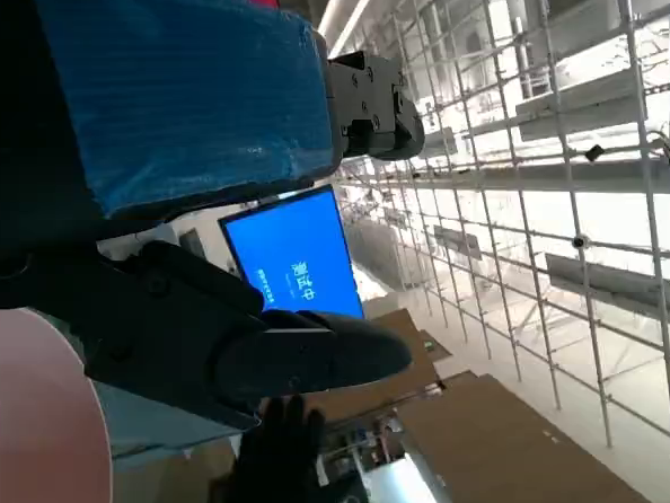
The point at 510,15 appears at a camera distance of 11 feet.
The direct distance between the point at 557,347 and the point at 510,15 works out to 9 feet.
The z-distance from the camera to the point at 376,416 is 13 feet.
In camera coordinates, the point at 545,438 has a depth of 10 feet.
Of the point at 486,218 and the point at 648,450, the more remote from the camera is the point at 486,218.
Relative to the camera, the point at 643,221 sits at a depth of 9 feet.
